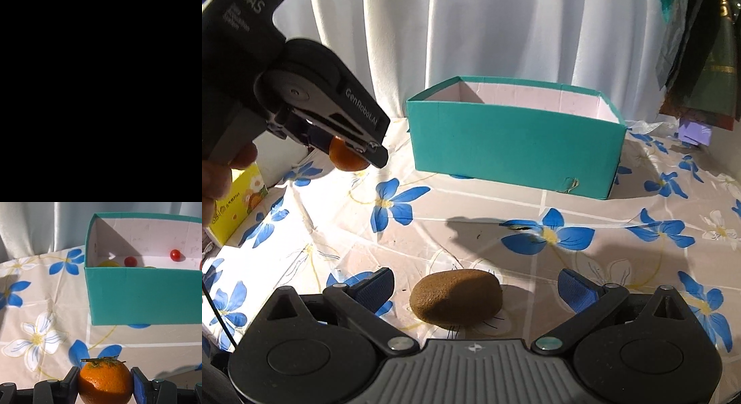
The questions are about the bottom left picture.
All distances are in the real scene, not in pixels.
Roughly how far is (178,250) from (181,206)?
0.17 meters

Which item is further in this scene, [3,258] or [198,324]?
[3,258]

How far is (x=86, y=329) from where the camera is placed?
312 mm

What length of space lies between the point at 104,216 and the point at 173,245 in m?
0.17

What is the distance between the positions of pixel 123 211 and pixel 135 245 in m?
0.12

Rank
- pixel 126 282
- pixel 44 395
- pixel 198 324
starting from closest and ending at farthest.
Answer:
1. pixel 44 395
2. pixel 126 282
3. pixel 198 324

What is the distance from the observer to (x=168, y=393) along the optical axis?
8.5 cm

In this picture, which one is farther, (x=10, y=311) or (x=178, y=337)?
(x=10, y=311)

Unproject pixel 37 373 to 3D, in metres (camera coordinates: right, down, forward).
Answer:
(-0.090, 0.097, 0.261)

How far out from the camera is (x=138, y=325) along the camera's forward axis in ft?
1.02

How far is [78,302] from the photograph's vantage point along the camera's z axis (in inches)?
14.04

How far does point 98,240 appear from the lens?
1.399 ft

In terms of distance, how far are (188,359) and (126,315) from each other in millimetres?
114

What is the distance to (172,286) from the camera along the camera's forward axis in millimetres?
250

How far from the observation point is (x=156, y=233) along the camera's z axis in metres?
0.41

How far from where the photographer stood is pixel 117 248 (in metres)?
0.44

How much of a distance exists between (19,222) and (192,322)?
0.41 m

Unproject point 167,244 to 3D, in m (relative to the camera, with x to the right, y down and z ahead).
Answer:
(0.149, -0.135, 0.426)

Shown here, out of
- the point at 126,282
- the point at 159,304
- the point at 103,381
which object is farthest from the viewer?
the point at 159,304

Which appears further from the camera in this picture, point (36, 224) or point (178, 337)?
point (36, 224)

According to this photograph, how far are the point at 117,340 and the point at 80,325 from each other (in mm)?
65

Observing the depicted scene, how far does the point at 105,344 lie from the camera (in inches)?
11.40

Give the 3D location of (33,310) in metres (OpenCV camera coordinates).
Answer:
(-0.121, 0.012, 0.345)
